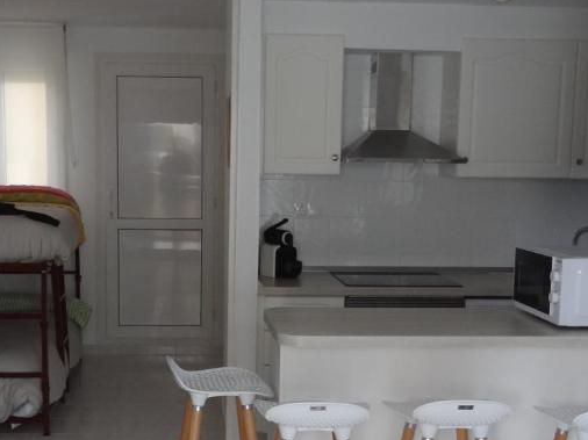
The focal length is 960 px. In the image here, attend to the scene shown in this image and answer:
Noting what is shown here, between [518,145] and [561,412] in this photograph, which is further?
[518,145]

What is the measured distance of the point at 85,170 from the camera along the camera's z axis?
701cm

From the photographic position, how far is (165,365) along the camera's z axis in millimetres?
6753

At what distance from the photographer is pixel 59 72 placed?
6.79 meters

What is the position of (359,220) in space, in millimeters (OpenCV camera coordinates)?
(366, 4, 5479)

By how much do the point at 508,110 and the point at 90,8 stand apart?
2.70m

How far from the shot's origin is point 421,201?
18.1 ft

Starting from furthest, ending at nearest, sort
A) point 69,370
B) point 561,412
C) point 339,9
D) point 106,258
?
1. point 106,258
2. point 69,370
3. point 339,9
4. point 561,412

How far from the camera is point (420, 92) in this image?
5.20 meters

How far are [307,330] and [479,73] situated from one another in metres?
2.31

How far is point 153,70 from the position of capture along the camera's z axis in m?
7.02

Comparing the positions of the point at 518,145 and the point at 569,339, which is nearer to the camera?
the point at 569,339

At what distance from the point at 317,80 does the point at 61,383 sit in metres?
2.20

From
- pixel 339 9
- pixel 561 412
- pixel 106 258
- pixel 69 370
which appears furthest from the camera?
pixel 106 258

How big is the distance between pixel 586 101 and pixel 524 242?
0.88m

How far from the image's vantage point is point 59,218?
18.8ft

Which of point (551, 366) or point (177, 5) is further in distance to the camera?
point (177, 5)

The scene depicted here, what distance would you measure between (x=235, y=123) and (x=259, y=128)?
0.11 metres

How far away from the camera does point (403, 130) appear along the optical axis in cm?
518

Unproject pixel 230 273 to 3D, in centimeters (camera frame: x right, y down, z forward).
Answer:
(-30, 25, 450)

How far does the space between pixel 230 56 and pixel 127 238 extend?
2.78 meters

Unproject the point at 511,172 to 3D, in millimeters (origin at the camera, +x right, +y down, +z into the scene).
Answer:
(1123, -240, 5126)

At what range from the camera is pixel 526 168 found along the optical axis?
16.8 feet
